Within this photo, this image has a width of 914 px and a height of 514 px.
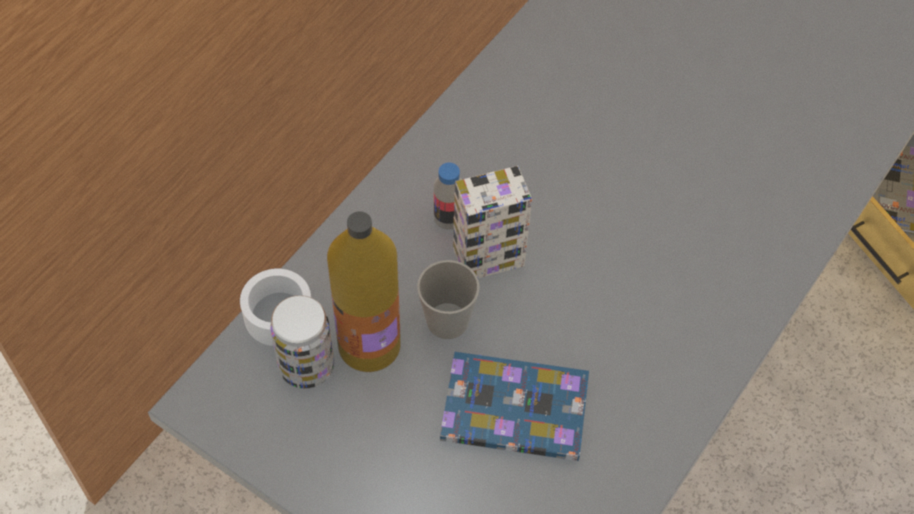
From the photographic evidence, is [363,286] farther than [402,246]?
No

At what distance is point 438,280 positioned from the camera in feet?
6.038

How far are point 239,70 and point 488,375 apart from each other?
72.0 cm

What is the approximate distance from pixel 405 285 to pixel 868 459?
4.000 feet

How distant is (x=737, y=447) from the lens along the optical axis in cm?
265.3

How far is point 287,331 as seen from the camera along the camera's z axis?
5.605 ft

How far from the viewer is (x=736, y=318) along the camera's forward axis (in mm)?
1884

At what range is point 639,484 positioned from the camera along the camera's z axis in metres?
1.748

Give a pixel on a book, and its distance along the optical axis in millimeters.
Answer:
(515,406), 1788 millimeters

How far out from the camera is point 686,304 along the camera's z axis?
1.895 meters

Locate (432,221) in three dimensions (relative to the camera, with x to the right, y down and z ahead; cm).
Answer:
(-3.7, -5.2, 196.3)

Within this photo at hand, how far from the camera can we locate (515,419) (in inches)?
69.98

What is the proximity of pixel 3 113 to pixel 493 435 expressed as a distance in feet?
2.528

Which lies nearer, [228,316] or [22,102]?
[22,102]

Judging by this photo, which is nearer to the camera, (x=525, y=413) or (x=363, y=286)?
(x=363, y=286)

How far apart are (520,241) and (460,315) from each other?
0.153 metres

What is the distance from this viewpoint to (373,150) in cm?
282.0

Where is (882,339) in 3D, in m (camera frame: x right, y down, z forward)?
(0.899, 0.174, 2.791)
